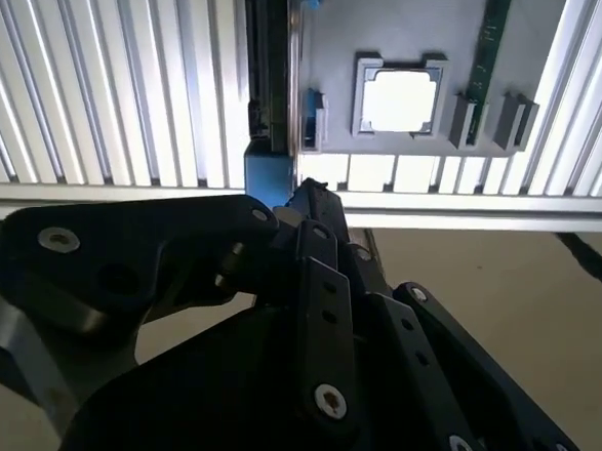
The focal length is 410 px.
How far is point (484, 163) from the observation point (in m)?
0.338

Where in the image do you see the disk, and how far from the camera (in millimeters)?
(271, 173), 166 millimeters

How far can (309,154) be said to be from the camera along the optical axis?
1.045 feet

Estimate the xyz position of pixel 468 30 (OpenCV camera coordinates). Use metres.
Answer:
(0.114, -0.133, 0.274)

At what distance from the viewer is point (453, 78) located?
0.953ft

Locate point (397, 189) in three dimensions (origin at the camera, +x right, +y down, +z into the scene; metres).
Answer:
(0.083, -0.031, 0.347)

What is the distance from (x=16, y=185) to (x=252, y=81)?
0.976 ft

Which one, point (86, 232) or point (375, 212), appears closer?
point (86, 232)

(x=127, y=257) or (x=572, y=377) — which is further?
(x=572, y=377)

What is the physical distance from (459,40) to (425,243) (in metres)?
1.129

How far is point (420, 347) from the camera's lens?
84 mm

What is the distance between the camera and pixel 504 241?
1.342 m

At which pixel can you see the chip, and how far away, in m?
[401,100], 0.286 m

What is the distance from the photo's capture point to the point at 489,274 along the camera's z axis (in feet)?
4.618

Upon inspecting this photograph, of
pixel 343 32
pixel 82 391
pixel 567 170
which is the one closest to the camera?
pixel 82 391

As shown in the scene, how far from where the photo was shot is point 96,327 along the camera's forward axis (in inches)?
2.50

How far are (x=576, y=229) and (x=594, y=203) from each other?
28 millimetres

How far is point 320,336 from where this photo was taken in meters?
0.075

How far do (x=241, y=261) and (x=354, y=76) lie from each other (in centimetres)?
22.7
